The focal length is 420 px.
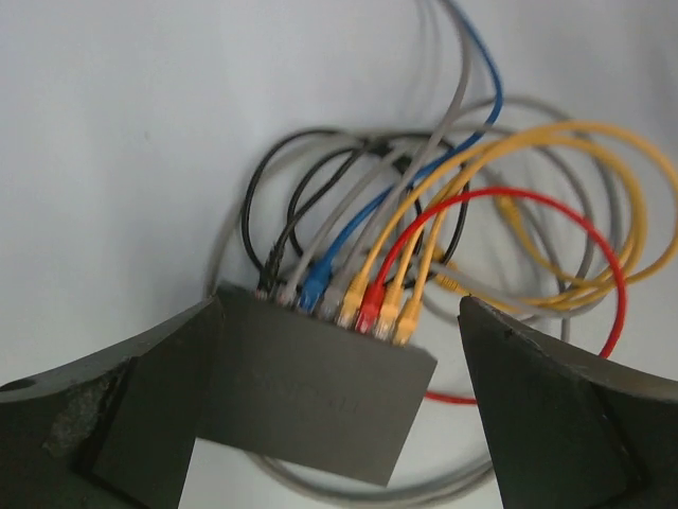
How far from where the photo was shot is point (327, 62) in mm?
313

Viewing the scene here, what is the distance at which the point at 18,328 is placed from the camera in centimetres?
27.2

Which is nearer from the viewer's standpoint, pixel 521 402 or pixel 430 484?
pixel 521 402

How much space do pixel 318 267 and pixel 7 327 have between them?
0.209 m

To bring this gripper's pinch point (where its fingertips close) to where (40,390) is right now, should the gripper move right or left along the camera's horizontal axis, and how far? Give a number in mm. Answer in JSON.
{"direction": "left", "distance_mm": 48}

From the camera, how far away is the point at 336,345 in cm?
26.7

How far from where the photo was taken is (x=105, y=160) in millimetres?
284

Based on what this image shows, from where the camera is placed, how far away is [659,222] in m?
0.355

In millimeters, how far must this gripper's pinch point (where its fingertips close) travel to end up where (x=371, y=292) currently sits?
129

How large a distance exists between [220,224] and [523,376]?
241 millimetres

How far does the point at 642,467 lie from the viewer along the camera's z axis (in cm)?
6.1

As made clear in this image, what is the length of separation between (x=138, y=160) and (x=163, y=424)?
0.237 m

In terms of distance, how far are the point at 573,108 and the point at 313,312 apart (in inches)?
10.97

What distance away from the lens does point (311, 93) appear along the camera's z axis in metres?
0.310

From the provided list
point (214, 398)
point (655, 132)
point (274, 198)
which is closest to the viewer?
point (214, 398)

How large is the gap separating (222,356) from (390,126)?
0.679 ft

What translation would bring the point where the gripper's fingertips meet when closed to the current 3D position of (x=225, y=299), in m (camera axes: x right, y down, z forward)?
(-0.071, 0.008, 0.106)

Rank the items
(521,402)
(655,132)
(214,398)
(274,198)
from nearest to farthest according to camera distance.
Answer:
(521,402), (214,398), (274,198), (655,132)

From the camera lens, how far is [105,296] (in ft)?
0.922

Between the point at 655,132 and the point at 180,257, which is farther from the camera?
the point at 655,132

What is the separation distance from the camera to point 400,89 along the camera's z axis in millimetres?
322

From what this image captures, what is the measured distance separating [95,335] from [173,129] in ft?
0.498

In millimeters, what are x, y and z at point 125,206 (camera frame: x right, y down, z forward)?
(-151, -36, 285)

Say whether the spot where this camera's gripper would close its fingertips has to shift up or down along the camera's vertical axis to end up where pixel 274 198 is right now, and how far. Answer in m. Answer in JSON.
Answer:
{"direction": "up", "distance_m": 0.060}

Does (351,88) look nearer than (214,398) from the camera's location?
No

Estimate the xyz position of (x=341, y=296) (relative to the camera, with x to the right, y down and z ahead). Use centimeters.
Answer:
(-0.1, 2.5, 27.0)

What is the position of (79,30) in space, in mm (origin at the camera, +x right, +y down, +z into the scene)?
(-182, -158, 285)
